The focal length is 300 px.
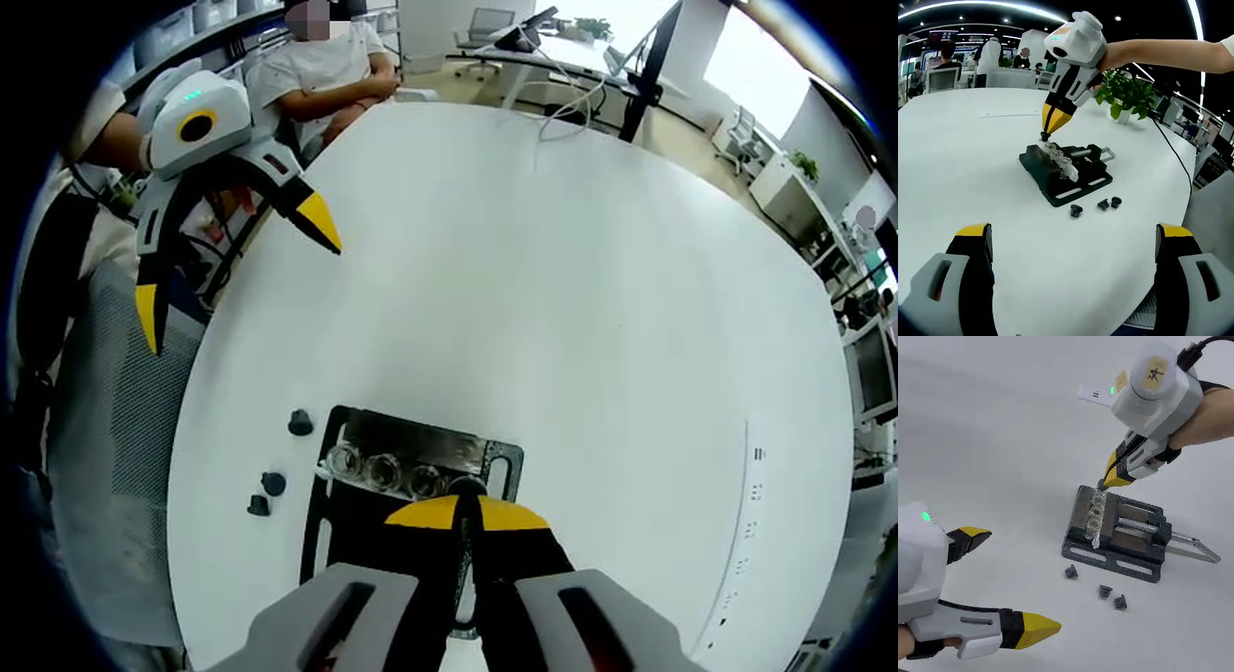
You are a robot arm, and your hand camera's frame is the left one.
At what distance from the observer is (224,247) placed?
39.55 inches

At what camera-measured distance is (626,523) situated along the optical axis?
176 millimetres

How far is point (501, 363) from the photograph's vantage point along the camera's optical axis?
0.217m

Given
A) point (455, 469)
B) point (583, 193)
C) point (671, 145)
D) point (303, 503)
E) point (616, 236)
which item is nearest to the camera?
point (455, 469)

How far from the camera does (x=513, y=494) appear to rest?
0.182 metres

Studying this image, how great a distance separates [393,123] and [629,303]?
423 mm

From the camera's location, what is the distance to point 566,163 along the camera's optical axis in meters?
0.317

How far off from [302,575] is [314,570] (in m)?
0.013

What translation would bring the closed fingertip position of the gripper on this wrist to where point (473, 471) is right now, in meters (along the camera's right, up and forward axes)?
(0.002, 0.001, 0.024)

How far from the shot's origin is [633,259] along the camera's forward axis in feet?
0.854

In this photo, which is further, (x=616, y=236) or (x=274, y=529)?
(x=616, y=236)

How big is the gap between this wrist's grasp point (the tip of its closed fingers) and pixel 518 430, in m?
0.084

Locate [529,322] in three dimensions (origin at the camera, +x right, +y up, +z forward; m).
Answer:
(0.052, 0.028, 0.230)

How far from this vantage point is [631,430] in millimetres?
201

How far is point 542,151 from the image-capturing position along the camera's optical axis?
324 mm

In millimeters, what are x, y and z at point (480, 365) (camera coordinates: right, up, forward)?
(13, -7, 216)

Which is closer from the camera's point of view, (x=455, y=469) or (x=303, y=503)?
(x=455, y=469)

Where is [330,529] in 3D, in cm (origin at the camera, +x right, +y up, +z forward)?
(-9.3, -12.2, 16.9)

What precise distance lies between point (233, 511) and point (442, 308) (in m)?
0.250

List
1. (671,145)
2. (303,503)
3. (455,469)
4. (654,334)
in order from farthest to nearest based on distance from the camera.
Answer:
1. (671,145)
2. (654,334)
3. (303,503)
4. (455,469)

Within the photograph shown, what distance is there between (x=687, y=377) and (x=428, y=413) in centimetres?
23.1

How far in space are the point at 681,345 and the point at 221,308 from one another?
0.462m

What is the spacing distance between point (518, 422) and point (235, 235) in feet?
5.241

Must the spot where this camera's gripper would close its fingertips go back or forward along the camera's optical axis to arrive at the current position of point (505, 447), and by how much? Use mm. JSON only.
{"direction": "forward", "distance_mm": 66}

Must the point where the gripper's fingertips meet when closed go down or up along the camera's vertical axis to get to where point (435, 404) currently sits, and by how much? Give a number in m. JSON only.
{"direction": "up", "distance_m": 0.029}

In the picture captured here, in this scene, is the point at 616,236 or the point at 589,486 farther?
the point at 616,236

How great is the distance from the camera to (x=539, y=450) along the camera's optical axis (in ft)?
0.643
